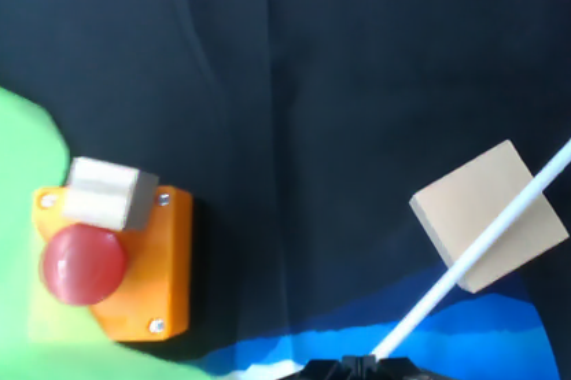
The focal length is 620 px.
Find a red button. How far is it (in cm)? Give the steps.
Position in the image: (84, 261)
Opposite edges: (42, 257), (124, 274)
Size in pixels = √((124 - 42)² + (274 - 257)²) = 84 px
Physical size ≈ 3.8 cm
Distance from the camera = focal length × physical size / size in pixels = 620 × 3.8 / 84 = 28.0 cm
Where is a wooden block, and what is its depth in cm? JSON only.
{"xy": [463, 200], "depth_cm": 32.4}
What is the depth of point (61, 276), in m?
0.292
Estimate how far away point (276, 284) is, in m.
0.375
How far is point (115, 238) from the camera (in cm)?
30.0
